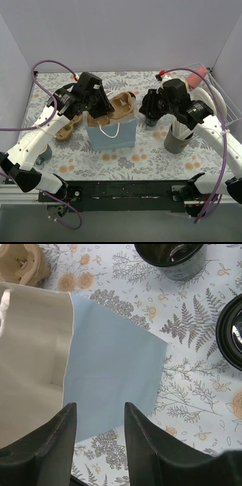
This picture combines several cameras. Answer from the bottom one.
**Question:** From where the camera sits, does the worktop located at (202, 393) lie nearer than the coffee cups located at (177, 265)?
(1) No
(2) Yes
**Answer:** (1)

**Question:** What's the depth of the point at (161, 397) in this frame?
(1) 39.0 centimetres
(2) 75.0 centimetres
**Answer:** (1)

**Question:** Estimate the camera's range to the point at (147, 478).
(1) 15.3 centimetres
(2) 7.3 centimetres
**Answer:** (2)

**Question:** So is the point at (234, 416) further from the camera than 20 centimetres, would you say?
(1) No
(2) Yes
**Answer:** (2)

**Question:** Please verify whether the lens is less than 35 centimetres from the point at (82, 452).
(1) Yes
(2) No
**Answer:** (2)

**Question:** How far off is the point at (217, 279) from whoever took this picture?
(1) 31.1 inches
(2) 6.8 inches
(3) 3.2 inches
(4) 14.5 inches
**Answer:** (4)

